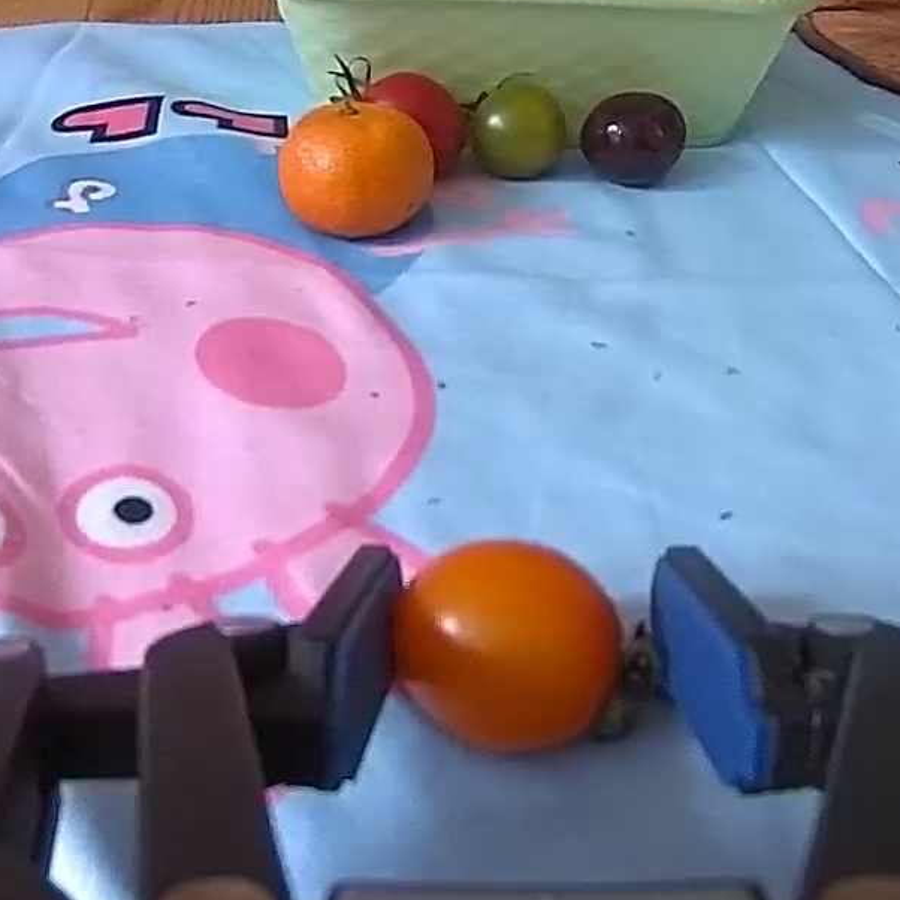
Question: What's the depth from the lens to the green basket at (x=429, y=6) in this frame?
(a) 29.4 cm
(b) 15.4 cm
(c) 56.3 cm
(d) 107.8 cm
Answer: a

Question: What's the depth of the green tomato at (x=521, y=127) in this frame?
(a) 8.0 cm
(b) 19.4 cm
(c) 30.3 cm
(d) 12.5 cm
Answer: c

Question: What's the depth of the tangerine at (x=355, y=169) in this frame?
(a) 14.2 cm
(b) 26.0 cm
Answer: b

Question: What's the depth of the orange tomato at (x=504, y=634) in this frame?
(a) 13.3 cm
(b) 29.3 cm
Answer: a

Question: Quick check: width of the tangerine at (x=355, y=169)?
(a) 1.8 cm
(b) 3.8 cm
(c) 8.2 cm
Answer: b

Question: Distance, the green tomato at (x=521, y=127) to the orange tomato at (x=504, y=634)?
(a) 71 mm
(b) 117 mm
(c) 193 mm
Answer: c

